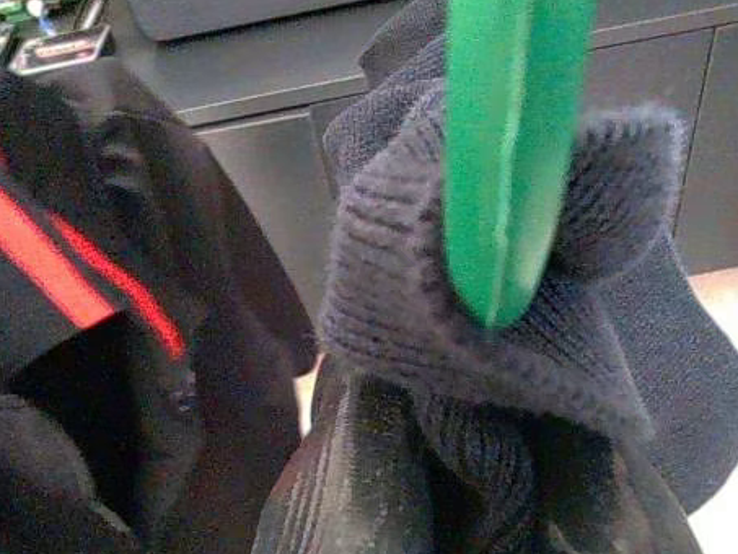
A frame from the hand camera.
Work out how far pixel x=160, y=323 is from the camera's viewpoint.
Answer: 25.4 centimetres
From this vantage point, how far off is the dark knit garment at x=582, y=320?
Answer: 6.4 centimetres
Give the depth of pixel x=683, y=26 relative to the camera.
Answer: 57.9 centimetres
How far is the dark knit garment at x=582, y=320 to pixel x=160, y=323?
Answer: 21.5 centimetres
Which lies at a shorter distance from the camera: pixel x=163, y=18 or pixel x=668, y=46?
Answer: pixel x=668, y=46
I want to know how far pixel x=691, y=354 is from the camera.
Answer: 10.7 centimetres
